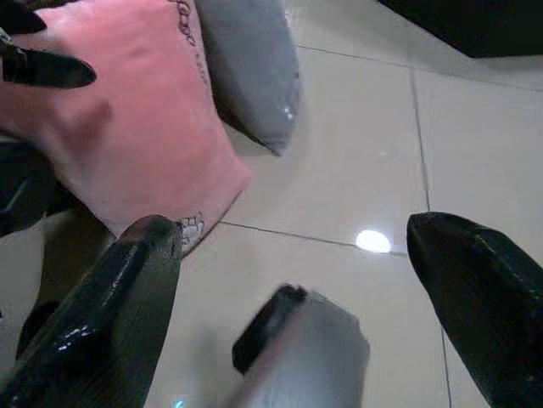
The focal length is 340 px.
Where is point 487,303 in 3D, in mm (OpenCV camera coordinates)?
(42, 20, 67)

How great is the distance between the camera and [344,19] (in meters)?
0.805

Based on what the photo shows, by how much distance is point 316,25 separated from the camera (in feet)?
2.569

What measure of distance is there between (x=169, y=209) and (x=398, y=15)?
732 mm

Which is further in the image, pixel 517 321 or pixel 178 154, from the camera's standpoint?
pixel 178 154

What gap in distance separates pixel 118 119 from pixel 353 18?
685 millimetres

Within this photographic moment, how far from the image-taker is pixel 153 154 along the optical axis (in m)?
0.370

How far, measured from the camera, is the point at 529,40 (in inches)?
31.64

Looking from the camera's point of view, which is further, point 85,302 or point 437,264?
point 437,264

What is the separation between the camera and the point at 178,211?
17.49 inches

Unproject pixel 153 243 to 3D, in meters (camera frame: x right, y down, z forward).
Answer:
(-0.026, 0.010, 0.078)

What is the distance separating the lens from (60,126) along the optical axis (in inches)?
11.26

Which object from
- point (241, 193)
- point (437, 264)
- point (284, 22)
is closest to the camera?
point (437, 264)

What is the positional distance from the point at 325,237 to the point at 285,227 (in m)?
0.063

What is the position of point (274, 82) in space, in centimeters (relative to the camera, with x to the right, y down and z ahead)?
(0.5, -17.6, 52.1)

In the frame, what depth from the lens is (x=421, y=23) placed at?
87.4cm

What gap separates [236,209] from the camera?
21.58 inches

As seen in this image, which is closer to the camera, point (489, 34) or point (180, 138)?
point (180, 138)

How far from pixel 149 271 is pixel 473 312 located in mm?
68

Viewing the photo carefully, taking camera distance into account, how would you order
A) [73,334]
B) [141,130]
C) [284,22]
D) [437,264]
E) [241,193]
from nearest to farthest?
[73,334] < [437,264] < [141,130] < [284,22] < [241,193]

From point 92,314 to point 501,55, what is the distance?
1.011 metres

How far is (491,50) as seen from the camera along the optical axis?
81.1 centimetres
